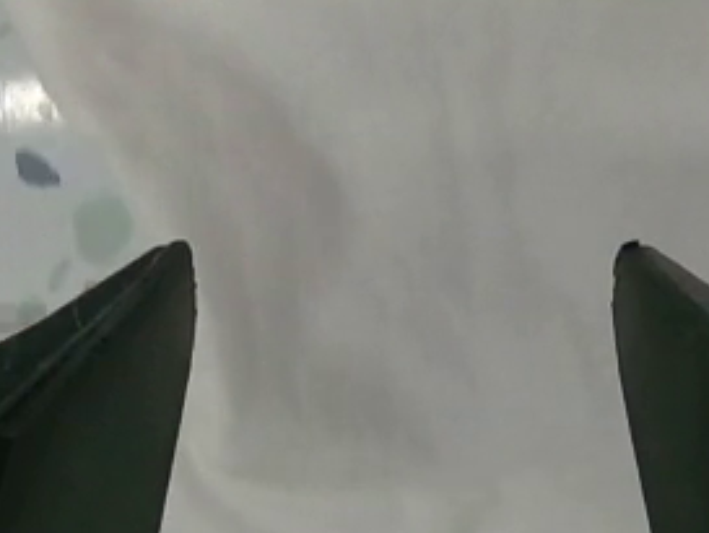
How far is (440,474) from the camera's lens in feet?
0.929

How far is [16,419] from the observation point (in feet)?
0.290

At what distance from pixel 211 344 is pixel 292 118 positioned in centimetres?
6.9

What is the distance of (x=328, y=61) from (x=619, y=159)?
8.1 cm

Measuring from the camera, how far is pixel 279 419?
0.964 ft

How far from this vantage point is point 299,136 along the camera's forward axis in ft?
0.907

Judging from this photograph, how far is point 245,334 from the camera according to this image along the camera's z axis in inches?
11.50

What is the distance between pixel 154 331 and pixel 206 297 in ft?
0.544

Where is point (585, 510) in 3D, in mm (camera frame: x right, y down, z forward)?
(61, 63, 273)

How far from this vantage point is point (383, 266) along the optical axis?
277 mm

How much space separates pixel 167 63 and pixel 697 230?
14.9 cm

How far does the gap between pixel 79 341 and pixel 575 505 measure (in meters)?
0.195

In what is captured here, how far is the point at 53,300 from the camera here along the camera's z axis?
12.13 inches

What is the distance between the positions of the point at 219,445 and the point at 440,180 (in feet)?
0.330

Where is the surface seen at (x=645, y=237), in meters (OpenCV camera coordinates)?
(0.073, -0.007, 0.255)

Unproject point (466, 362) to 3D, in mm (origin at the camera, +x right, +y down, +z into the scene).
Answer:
(30, 25, 275)

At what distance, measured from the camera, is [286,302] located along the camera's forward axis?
0.287 m

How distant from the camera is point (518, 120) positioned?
0.259 m
